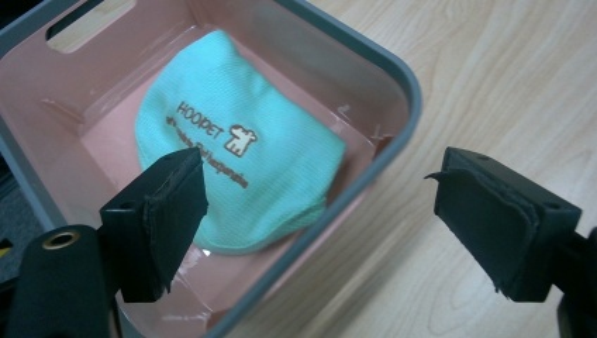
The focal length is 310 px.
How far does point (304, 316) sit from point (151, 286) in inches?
6.23

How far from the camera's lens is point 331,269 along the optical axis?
21.6cm

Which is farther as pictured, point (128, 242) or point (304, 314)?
point (304, 314)

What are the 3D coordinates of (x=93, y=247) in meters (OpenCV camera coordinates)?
(-0.044, 0.017, 0.065)

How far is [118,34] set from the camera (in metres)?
0.273

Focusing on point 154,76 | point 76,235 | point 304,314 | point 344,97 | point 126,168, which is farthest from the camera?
point 154,76

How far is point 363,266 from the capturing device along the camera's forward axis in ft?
0.701

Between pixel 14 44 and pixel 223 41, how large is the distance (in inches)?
6.04

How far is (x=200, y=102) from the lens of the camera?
0.750 feet

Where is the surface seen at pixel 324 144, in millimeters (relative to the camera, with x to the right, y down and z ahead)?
(19, -18, 220)

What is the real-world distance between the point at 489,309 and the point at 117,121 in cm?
33.2

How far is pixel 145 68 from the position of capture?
30.1 centimetres

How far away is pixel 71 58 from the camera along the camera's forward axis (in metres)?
0.258

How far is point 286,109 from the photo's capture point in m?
0.239

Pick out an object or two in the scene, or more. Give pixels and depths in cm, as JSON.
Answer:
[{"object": "pink bin", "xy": [394, 92], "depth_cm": 17.9}, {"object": "teal cloth", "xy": [241, 175], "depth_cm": 20.9}]

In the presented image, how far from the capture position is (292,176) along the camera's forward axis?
0.692 feet

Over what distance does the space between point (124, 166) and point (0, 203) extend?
1172 millimetres

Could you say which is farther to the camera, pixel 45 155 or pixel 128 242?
pixel 45 155
